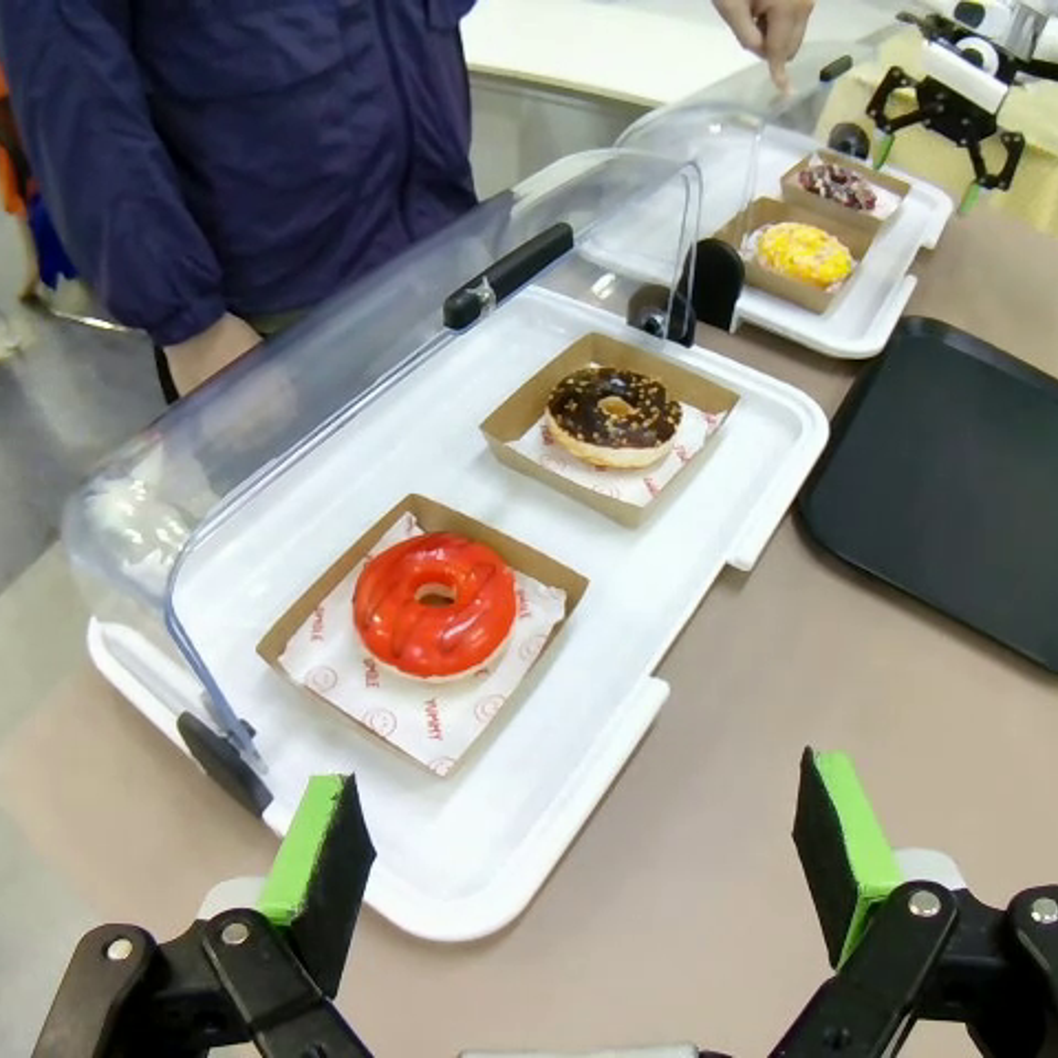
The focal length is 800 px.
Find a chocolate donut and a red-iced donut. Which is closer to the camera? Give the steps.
Chocolate donut: at (616, 417), depth ≈ 54.4 cm
Red-iced donut: at (435, 600), depth ≈ 44.8 cm
Comparison: 44.8 < 54.4
Closer to the camera: red-iced donut
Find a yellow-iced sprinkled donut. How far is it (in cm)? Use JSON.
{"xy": [801, 252], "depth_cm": 69.0}
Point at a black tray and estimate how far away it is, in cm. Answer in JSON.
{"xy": [973, 483], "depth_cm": 55.2}
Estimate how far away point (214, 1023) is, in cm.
9.6
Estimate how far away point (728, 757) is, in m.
0.417
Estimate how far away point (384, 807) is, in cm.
39.4
